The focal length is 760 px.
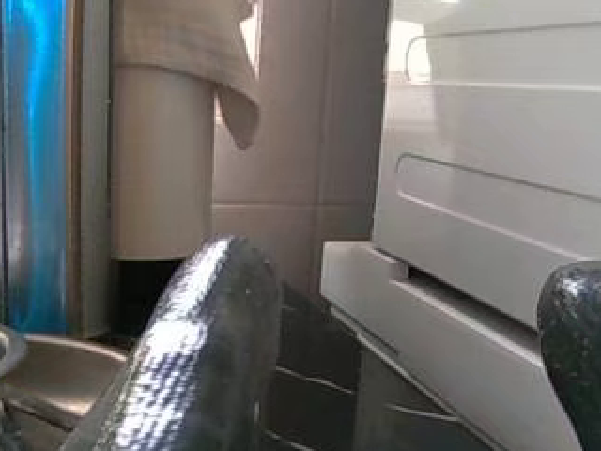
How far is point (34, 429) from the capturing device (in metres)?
0.321

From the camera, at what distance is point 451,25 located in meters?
0.513

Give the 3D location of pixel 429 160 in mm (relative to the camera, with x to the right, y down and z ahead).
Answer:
(91, -46, 535)

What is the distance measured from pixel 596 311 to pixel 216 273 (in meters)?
0.042

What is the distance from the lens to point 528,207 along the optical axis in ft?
1.409

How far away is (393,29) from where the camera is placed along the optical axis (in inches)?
23.35

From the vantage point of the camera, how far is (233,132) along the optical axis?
59.8cm

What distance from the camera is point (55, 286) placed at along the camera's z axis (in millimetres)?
444

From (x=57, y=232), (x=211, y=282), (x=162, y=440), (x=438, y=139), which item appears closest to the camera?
(x=162, y=440)

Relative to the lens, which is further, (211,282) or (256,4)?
(256,4)

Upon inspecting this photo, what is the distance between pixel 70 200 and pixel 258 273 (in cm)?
37.2

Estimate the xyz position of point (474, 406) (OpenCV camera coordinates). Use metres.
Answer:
(0.107, 0.112, 0.462)

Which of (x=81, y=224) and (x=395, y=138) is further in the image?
(x=395, y=138)

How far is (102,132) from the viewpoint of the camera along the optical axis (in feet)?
1.443

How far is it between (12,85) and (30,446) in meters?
0.207

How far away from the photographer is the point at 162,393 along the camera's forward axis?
2.52 inches

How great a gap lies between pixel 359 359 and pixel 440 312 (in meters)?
0.067

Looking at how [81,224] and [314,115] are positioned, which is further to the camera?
[314,115]

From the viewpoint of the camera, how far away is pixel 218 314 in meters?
0.075

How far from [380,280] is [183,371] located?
20.77 inches

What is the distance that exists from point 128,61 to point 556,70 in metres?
0.287

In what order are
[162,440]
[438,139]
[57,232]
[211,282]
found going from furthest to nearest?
[438,139] > [57,232] > [211,282] > [162,440]

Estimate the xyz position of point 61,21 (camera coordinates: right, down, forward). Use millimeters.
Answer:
(-131, -112, 421)
